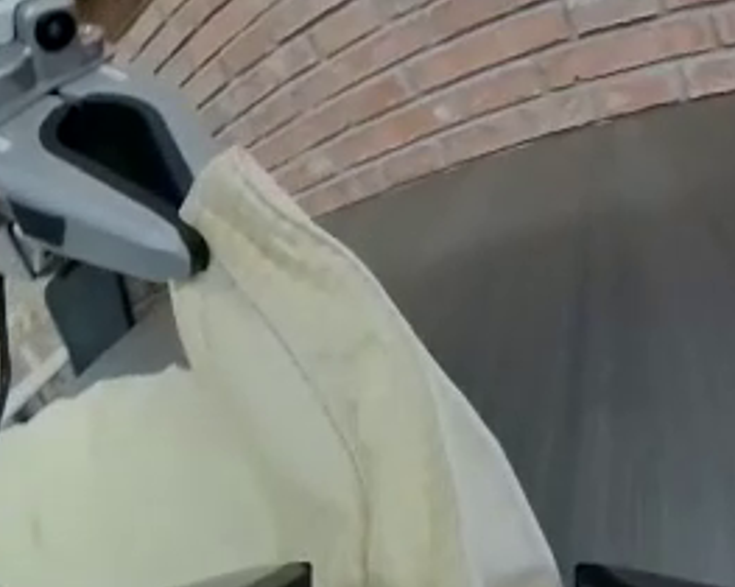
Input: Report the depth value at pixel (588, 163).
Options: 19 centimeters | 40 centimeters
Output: 40 centimeters
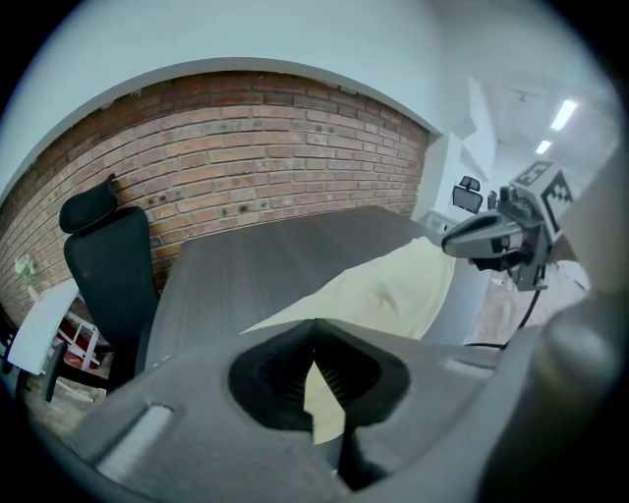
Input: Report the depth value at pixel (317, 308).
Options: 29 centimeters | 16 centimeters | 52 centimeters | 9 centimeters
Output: 29 centimeters
